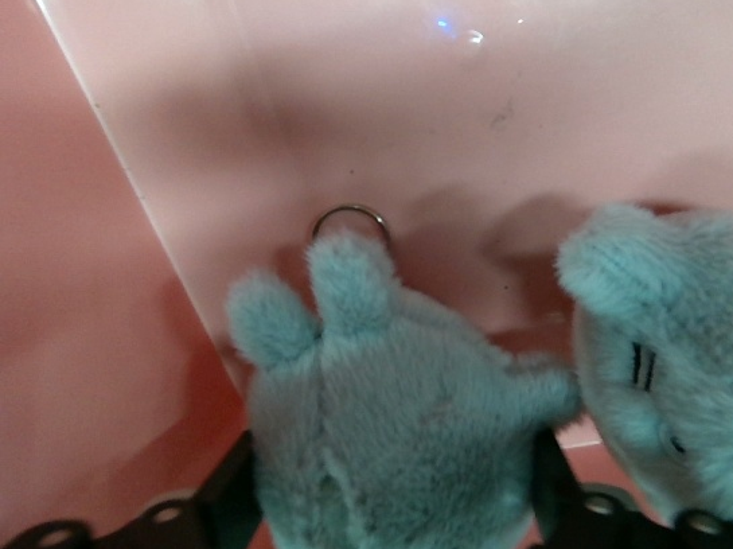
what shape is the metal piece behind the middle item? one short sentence It's a round ring.
wrist cam: the grey plush toy at pixel (392, 415) above or below the jaws' center line, how far
In inches, please. up 1.1 inches
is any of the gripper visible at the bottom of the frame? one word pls Yes
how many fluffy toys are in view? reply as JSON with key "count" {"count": 2}
